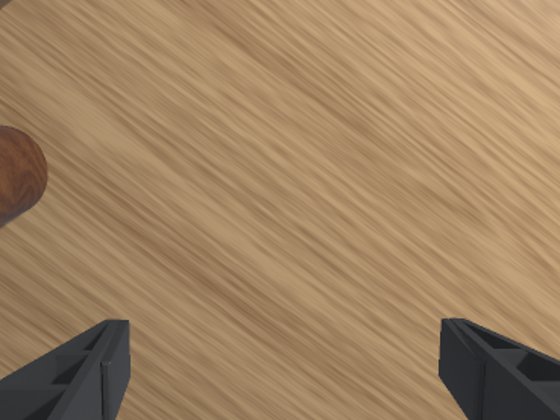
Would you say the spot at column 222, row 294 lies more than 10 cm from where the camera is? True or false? True.
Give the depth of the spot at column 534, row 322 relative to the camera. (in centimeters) It's 22.9 cm away.
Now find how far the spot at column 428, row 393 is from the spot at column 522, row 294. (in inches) Just about 1.9 in.
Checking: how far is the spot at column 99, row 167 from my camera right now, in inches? It's roughly 8.6 in from the lens.
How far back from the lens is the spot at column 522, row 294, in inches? Looks like 9.0 in.
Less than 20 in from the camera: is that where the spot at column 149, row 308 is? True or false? True.
